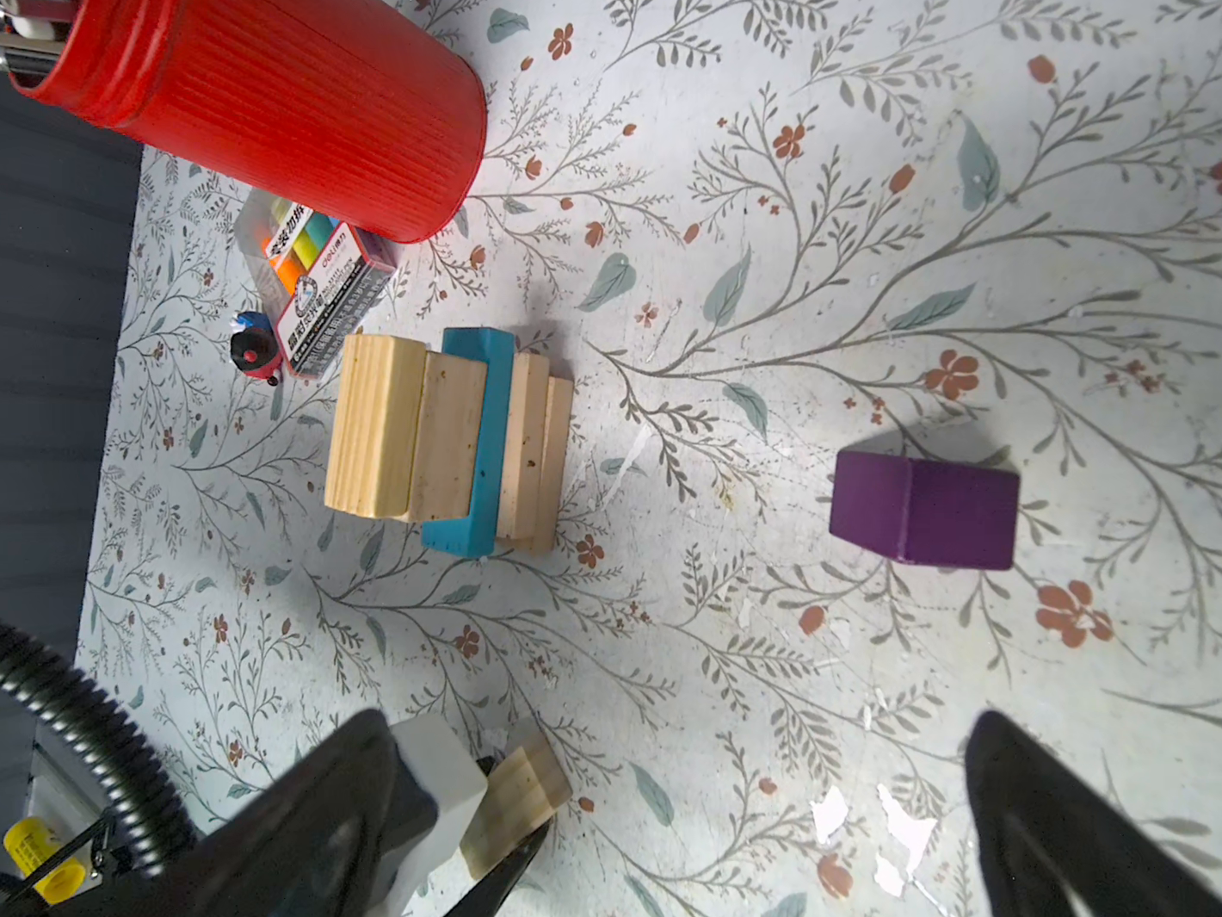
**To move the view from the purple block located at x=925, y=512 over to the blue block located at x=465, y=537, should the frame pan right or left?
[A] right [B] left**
B

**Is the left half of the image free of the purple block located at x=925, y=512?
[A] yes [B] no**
A

